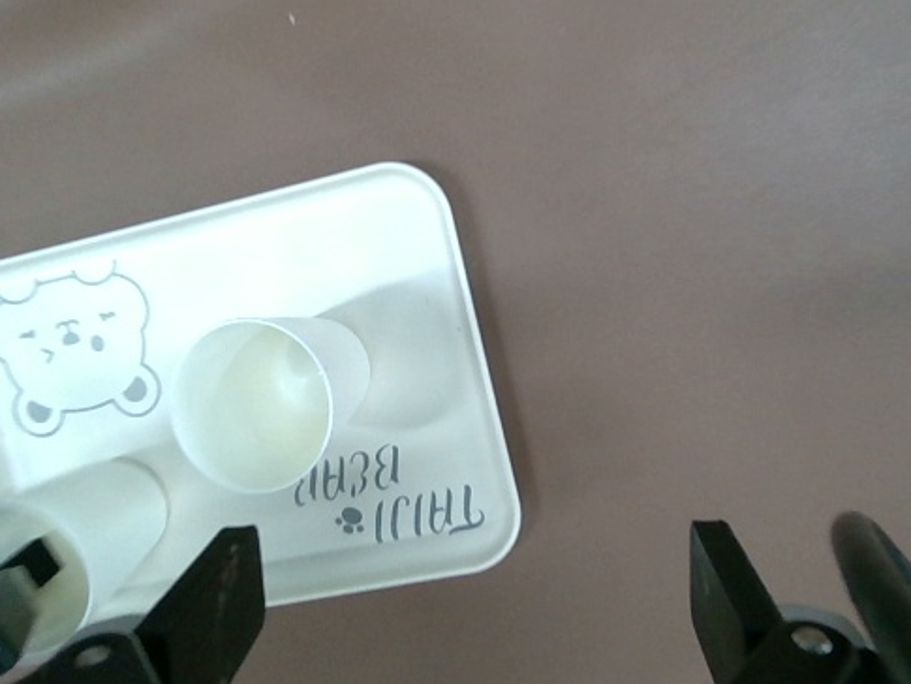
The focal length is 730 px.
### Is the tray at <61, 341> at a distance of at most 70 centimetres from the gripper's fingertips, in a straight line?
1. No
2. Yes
2. Yes

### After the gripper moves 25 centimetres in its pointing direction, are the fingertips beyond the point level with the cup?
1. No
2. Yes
2. Yes

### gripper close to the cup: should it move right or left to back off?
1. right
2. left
1. right

